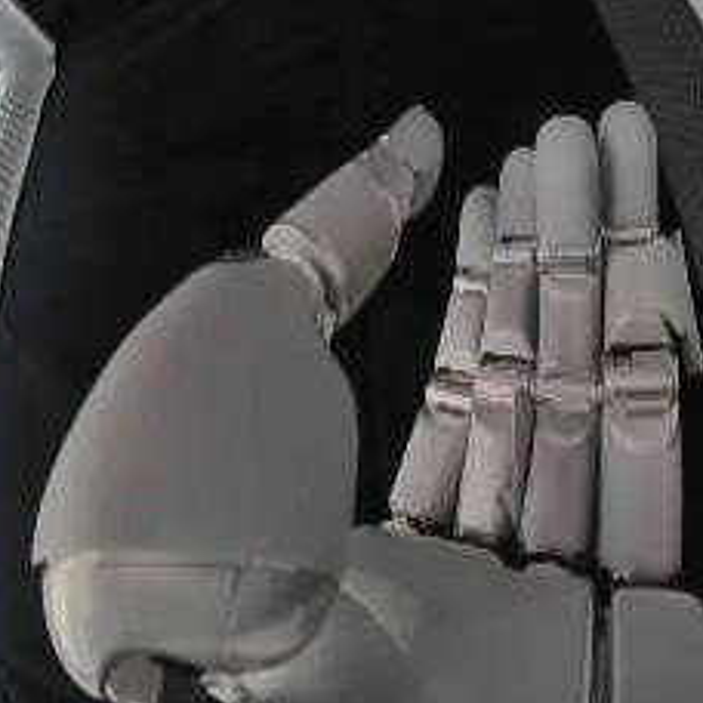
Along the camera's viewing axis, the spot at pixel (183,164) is 86.9 centimetres out.
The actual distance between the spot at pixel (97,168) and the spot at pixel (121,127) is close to 11.7 centimetres.
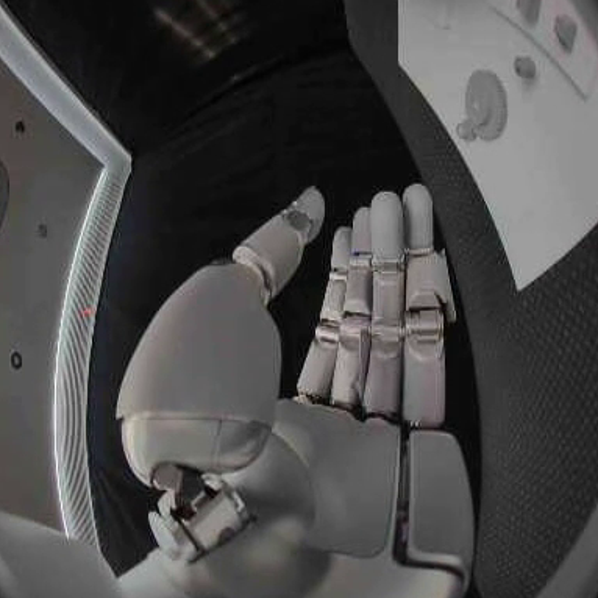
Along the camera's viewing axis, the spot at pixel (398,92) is 34.6 centimetres out.
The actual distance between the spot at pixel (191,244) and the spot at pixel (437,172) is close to 88.1 centimetres.
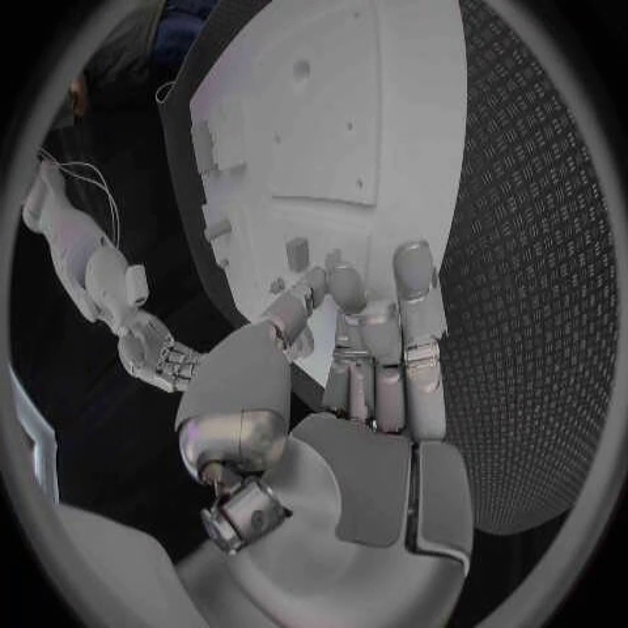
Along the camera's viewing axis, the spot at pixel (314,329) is 21.8 centimetres out.
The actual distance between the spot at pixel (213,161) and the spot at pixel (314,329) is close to 23.1 centimetres.
